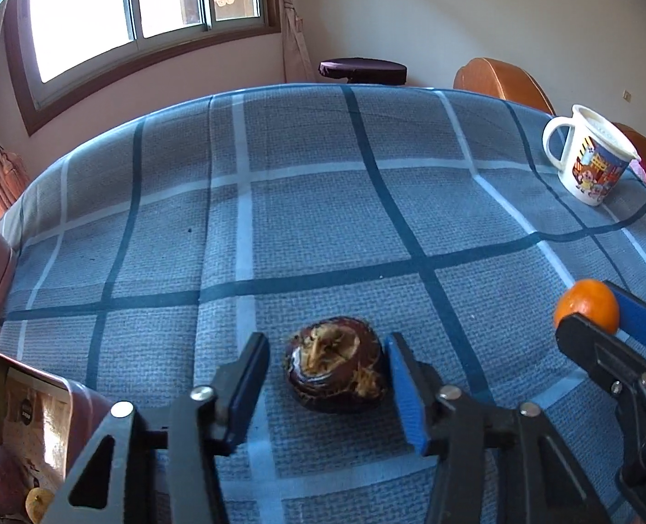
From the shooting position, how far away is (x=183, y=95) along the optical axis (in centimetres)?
108.4

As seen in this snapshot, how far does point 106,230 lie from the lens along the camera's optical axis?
19.2cm

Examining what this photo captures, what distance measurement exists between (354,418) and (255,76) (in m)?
2.001

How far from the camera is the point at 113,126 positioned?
2.584ft

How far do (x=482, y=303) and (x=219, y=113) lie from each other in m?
0.257

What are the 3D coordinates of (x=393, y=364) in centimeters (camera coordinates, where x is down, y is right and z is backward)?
(3.8, 2.6, -9.8)

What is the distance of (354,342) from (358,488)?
0.207 feet

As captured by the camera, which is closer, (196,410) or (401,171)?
(196,410)

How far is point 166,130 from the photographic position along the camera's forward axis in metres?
0.212

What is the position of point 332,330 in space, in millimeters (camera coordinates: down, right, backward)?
(26, 4, -104)

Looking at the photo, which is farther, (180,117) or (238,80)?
(238,80)

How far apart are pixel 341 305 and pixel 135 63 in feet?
4.279

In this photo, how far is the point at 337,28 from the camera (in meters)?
1.681

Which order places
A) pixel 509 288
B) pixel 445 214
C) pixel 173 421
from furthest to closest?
1. pixel 445 214
2. pixel 509 288
3. pixel 173 421

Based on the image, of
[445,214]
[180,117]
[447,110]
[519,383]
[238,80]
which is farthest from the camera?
[238,80]

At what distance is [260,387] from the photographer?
0.101m

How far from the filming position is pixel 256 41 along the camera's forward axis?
1.399 m

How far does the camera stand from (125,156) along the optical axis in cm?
20.7

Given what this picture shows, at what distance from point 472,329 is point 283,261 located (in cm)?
11.4

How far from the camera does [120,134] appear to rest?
209 mm

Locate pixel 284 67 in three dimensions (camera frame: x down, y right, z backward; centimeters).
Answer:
(-151.8, -29.9, -179.3)

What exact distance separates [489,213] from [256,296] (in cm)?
18.4

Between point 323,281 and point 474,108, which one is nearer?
point 323,281
